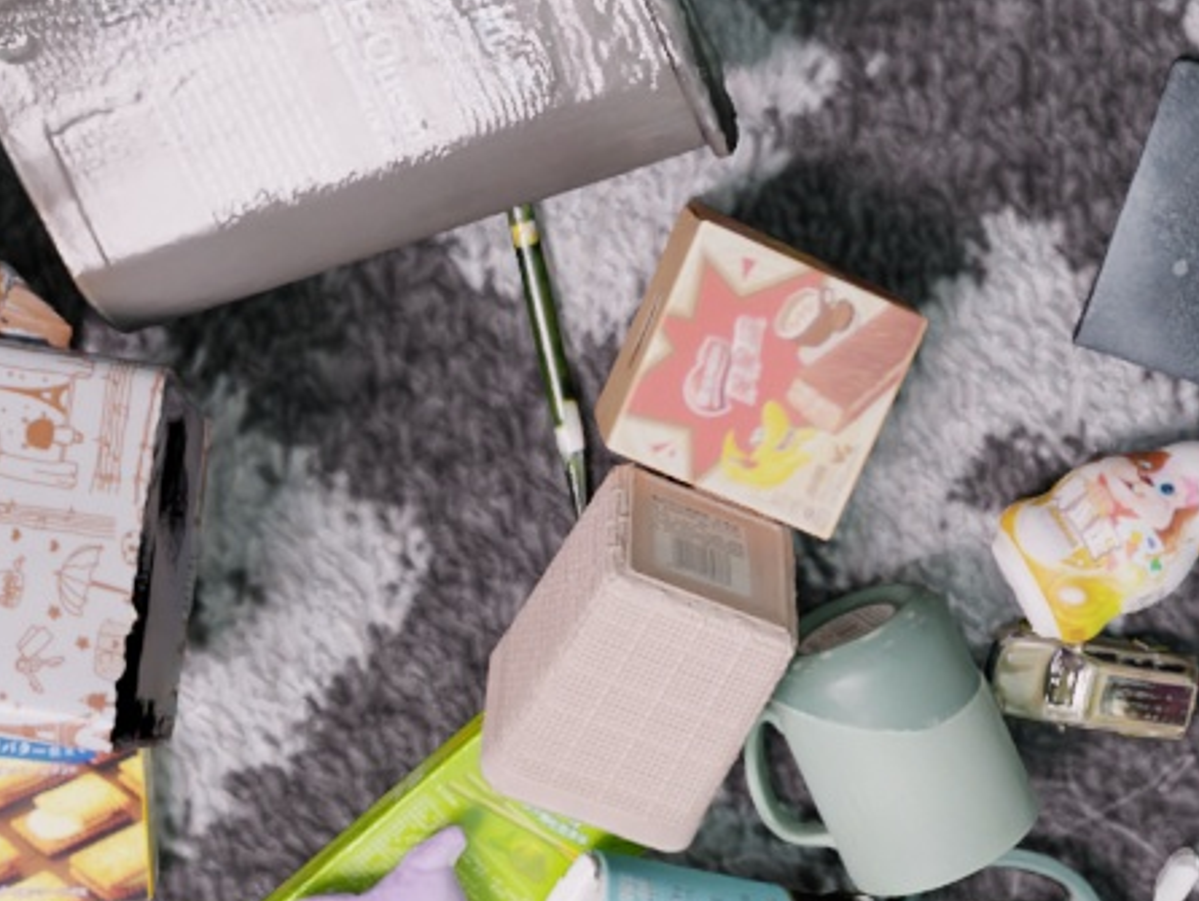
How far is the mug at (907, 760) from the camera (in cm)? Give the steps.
Edge pixels: (814, 610), (949, 885)
Actual span ≈ 12.4 cm
Span in the image = √((949 - 814)² + (885 - 610)²) = 306 px
Focal length ≈ 2470 px
Distance from the camera = focal length · actual span / span in the image = 2470 · 12.4 / 306 = 100.1 cm
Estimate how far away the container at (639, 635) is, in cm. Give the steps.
Edge pixels: (724, 501), (558, 815)
Actual span ≈ 13.6 cm
Span in the image = √((724 - 558)² + (815 - 501)²) = 355 px
Distance from the camera = focal length · actual span / span in the image = 2470 · 13.6 / 355 = 94.6 cm
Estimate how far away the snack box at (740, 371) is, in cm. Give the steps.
Edge pixels: (636, 313), (885, 422)
Actual span ≈ 10.4 cm
Span in the image = √((885 - 636)² + (422 - 313)²) = 272 px
Distance from the camera = focal length · actual span / span in the image = 2470 · 10.4 / 272 = 94.4 cm
